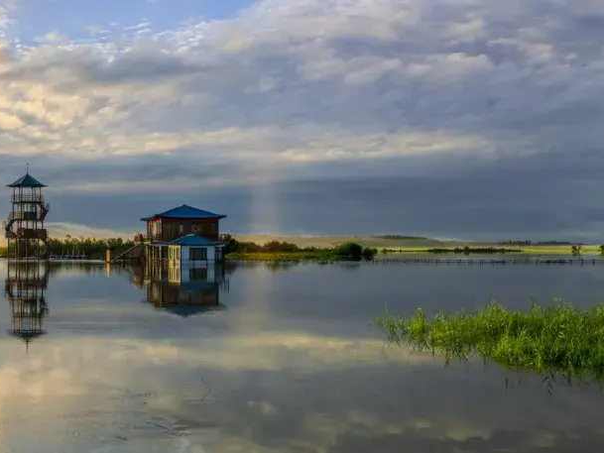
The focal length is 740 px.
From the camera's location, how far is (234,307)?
3161 centimetres

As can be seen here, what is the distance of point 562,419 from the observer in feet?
42.9

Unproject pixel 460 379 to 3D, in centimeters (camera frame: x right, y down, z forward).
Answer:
(345, 334, 1628)

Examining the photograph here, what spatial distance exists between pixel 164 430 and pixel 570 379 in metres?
9.24

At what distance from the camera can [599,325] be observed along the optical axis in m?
20.7

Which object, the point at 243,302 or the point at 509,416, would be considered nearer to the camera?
the point at 509,416

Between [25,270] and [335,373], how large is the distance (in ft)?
183

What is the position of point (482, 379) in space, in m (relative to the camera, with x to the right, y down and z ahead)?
(3.92, 3.33, 16.27)

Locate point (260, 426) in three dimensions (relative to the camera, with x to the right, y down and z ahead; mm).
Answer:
(-694, 3320, 12191)

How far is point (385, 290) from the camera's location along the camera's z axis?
4316 cm

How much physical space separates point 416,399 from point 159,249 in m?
60.3

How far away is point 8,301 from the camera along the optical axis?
33.8 m

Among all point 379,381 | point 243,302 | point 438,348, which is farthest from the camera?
point 243,302

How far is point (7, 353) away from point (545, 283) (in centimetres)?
4168

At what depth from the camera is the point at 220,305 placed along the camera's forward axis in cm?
3255

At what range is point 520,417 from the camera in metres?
13.2

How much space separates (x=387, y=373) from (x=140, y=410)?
6157mm

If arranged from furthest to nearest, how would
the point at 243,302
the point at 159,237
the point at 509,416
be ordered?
the point at 159,237
the point at 243,302
the point at 509,416

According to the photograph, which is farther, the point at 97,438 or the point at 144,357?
the point at 144,357

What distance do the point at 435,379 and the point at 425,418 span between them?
3385 mm

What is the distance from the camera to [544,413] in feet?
44.0

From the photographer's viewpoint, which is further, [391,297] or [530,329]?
[391,297]

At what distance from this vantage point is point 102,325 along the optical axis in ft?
81.5
